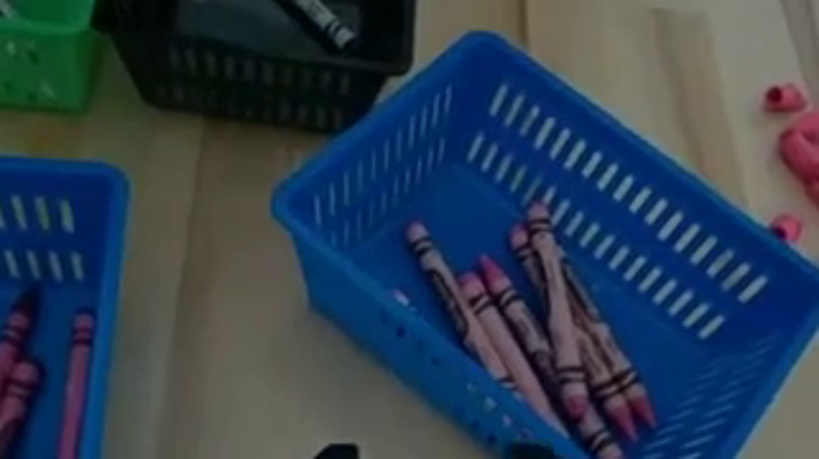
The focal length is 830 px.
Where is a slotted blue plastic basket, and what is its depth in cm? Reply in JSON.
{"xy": [488, 138], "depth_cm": 32.0}
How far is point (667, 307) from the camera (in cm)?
31.2
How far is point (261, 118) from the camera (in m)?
0.33
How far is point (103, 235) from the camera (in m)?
0.26
